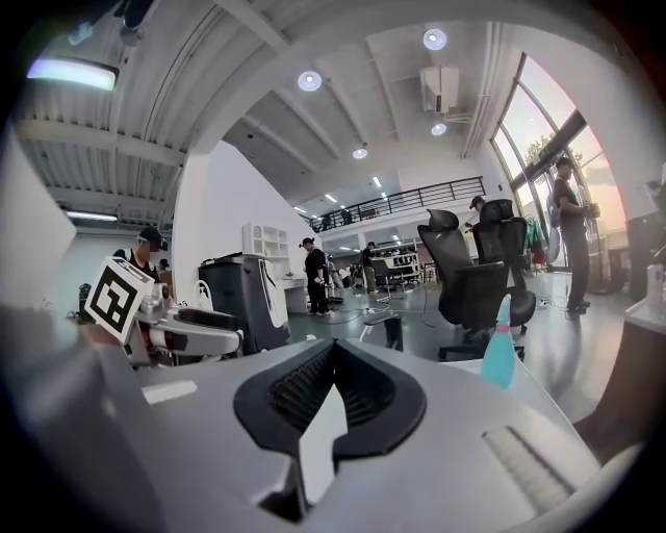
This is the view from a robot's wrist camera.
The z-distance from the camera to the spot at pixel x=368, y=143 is 526.9 cm.
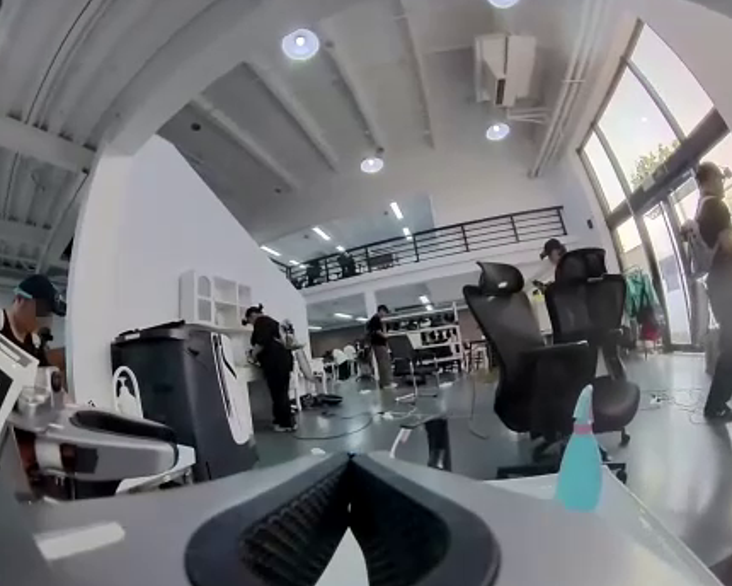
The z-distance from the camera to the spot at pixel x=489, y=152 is 574.9 cm.
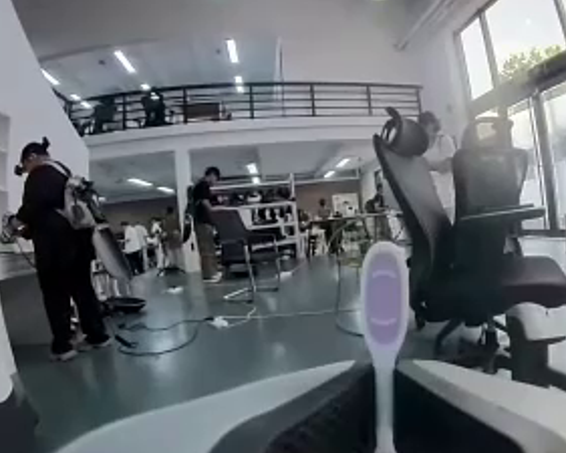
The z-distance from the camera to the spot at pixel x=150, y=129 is 534.6 cm.
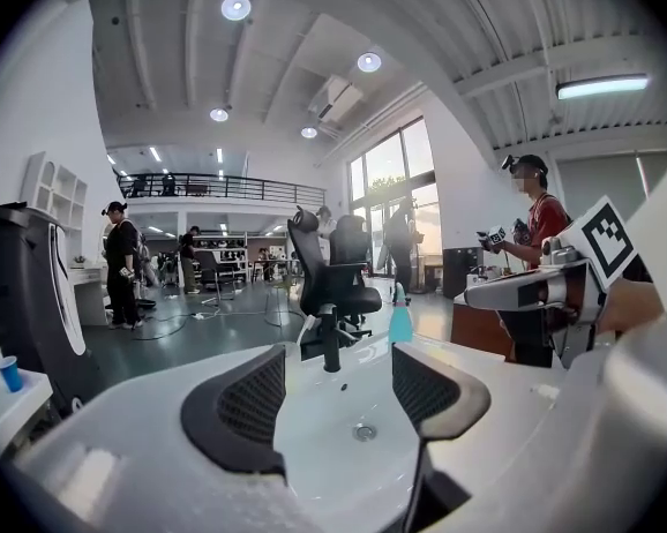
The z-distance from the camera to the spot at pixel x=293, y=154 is 564.1 cm.
